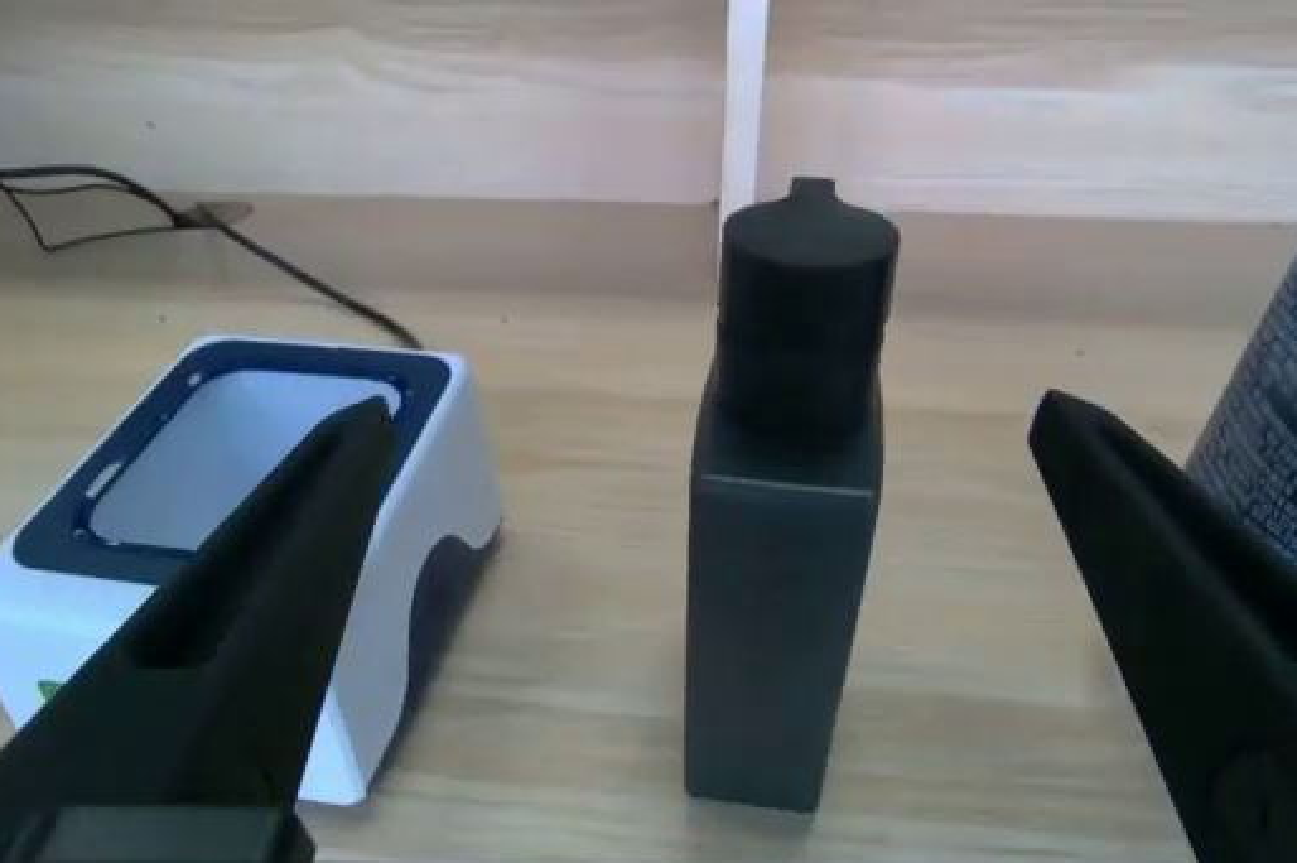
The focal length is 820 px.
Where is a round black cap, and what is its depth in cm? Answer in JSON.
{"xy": [806, 309], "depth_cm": 13.1}
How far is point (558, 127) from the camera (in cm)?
51.6
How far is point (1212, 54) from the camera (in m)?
0.437
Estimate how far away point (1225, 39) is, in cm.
43.1
